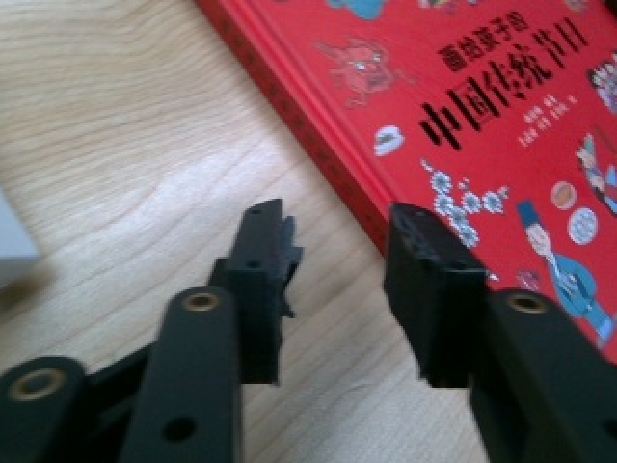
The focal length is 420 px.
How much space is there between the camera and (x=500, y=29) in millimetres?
160

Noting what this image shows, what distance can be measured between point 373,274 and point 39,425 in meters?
0.09

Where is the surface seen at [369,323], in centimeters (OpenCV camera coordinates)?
(1.7, 2.5, 11.6)

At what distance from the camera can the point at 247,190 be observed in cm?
11.4

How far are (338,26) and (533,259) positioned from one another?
0.09 metres

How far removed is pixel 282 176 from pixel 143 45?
0.175ft

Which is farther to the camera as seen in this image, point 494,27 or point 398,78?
point 494,27

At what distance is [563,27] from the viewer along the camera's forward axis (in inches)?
6.94

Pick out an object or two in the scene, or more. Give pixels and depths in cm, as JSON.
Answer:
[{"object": "red book", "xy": [544, 116], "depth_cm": 15.5}]

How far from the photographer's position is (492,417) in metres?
0.07

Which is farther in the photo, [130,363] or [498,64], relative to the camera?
[498,64]

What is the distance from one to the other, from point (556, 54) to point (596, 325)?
108 millimetres

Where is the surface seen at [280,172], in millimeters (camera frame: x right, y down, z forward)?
(-8, -17, 119)

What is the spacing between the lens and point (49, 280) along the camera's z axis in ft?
0.29

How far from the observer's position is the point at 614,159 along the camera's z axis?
16.3 cm

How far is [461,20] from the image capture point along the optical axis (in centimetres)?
15.3

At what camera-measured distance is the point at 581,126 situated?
0.16 meters
